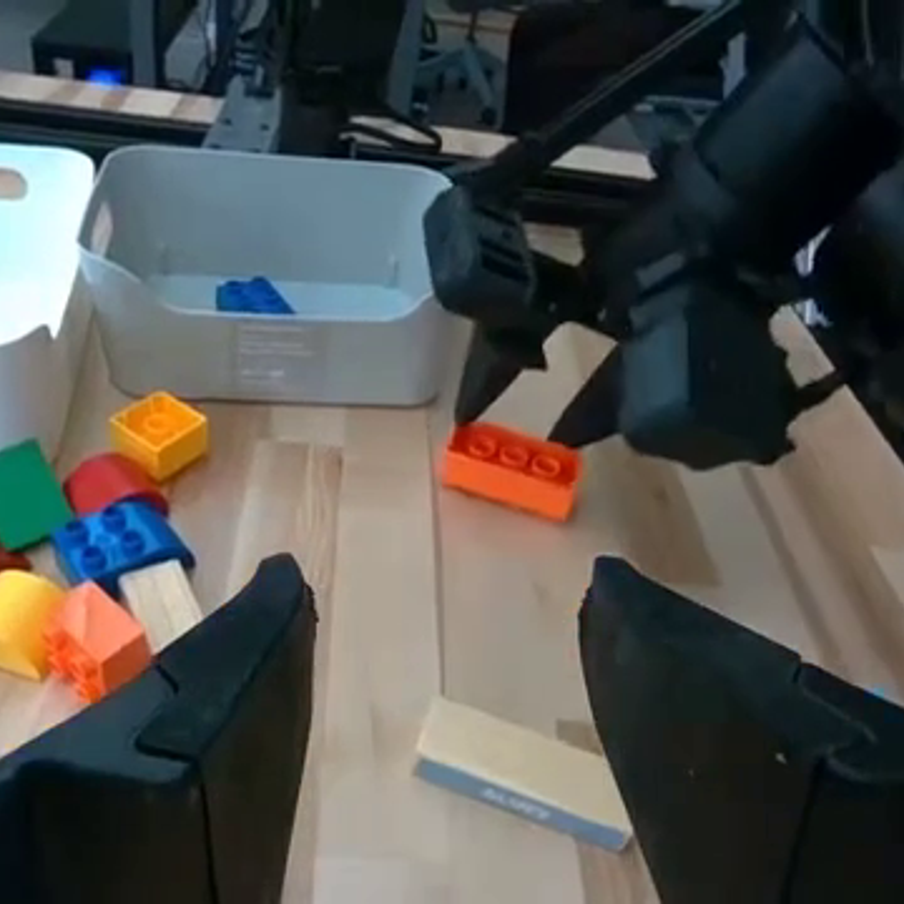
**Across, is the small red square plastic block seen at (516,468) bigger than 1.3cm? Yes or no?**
Yes

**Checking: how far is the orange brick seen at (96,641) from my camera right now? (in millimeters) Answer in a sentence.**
The distance from the camera to the orange brick seen at (96,641) is 275mm.

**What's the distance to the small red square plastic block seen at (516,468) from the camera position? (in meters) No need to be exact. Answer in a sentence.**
The depth of the small red square plastic block seen at (516,468) is 0.38m.

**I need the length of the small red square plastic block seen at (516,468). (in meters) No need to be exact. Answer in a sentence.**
The longest side of the small red square plastic block seen at (516,468) is approximately 0.06m.

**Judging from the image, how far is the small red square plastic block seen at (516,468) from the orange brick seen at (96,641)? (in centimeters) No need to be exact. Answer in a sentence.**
Measured in 3D, the distance from the small red square plastic block seen at (516,468) to the orange brick seen at (96,641) is 20cm.

